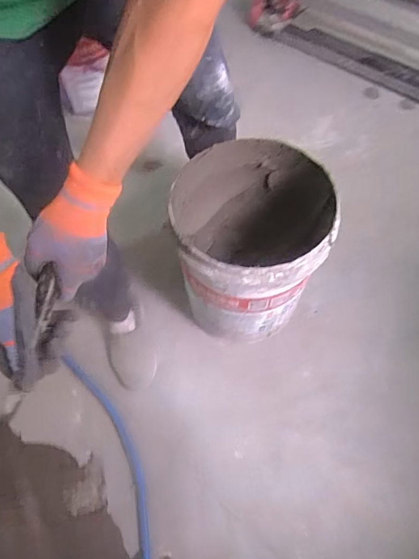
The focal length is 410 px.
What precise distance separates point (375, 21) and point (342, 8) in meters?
0.12

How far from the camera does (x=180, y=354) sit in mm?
980

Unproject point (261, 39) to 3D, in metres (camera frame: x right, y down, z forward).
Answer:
(0.164, -0.781, 1.460)

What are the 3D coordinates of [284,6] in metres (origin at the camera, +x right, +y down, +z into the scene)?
(0.230, -0.856, 1.424)

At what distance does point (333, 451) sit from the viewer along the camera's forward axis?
0.86 m

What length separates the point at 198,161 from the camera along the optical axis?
0.80m

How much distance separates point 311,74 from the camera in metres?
1.44

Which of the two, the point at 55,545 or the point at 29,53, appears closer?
the point at 29,53

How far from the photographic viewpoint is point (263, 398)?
94.0 centimetres

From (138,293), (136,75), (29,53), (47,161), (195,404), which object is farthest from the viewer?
(138,293)

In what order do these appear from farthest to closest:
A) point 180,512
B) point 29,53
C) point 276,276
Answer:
point 180,512 > point 276,276 > point 29,53

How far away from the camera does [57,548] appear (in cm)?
76.2

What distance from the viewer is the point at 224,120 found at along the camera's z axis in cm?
79.1

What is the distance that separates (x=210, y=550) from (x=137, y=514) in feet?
0.53

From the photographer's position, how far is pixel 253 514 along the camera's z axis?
797mm

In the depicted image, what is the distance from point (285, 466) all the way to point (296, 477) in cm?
3.0

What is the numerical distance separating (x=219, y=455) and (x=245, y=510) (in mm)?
118

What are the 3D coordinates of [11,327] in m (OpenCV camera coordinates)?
(-0.188, 0.047, 0.376)

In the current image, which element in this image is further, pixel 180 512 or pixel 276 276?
pixel 180 512

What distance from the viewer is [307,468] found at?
2.762 ft

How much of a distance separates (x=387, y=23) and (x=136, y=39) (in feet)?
4.61

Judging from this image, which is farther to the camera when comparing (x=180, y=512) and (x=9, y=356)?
(x=180, y=512)

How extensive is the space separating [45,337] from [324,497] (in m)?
0.68
